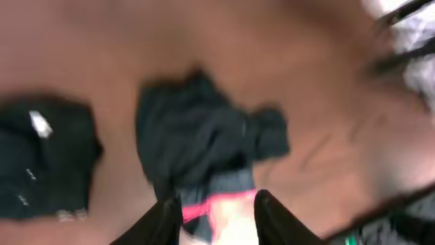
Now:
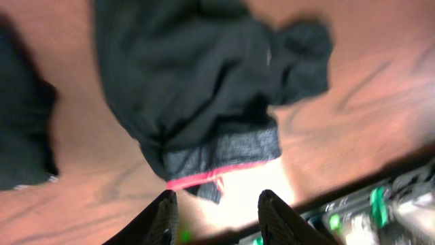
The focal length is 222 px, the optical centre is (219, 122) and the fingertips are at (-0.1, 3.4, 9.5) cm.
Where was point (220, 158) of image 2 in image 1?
[211, 191]
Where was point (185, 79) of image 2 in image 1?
[189, 139]
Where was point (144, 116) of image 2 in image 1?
[162, 162]
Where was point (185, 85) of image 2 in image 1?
[189, 143]
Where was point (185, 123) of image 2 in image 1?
[188, 169]
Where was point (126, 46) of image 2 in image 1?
[157, 119]
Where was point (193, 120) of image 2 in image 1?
[193, 167]
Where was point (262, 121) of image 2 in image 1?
[241, 165]
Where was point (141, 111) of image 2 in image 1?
[160, 159]
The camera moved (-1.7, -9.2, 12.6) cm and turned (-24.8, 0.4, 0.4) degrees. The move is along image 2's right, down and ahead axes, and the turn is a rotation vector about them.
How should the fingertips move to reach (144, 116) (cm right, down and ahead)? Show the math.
In image 1: (162, 162)
Lens distortion: small
Without the rotation = (162, 162) rotated by (24.8, -0.4, -0.4) degrees = (159, 65)
Shift in y = 65 - 116 = -51 px
Pixels from centre = 65 - 122 = -57 px
Depth = (focal length * move down - pixels from centre * move ahead) / shift = (222 * (-9.2) - (-57) * 12.6) / (-51) = (-2042.4 - (-718.2)) / (-51) = -1324.2 / (-51) = 26.0 cm
Right of the camera = (x - centre x) * depth / focal length = (144 - 219) * 26.0 / 222 = -8.8 cm
Down from the camera = (y - centre y) * depth / focal length = (116 - 122) * 26.0 / 222 = -0.7 cm
From the fingertips = (right, down, depth) - fingertips = (-8.8, -0.7, 26.0) - (-0.1, 3.4, 9.5) = (-8.7, -4.1, 16.5) cm
Is that point where the fingertips would close? no
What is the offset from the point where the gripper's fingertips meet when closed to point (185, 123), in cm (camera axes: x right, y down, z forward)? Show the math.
In image 1: (188, 169)
Lens distortion: small
Without the rotation = (188, 169) rotated by (24.8, -0.4, -0.4) degrees = (186, 72)
Shift in y = 72 - 123 = -51 px
Pixels from centre = 72 - 122 = -50 px
Depth = (focal length * move down - pixels from centre * move ahead) / shift = (222 * (-9.2) - (-50) * 12.6) / (-51) = (-2042.4 - (-630)) / (-51) = -1412.4 / (-51) = 27.7 cm
Right of the camera = (x - centre x) * depth / focal length = (185 - 219) * 27.7 / 222 = -4.2 cm
Down from the camera = (y - centre y) * depth / focal length = (123 - 122) * 27.7 / 222 = 0.1 cm
From the fingertips = (right, down, depth) - fingertips = (-4.2, 0.1, 27.7) - (-0.1, 3.4, 9.5) = (-4.1, -3.3, 18.2) cm
Is that point where the fingertips would close? no
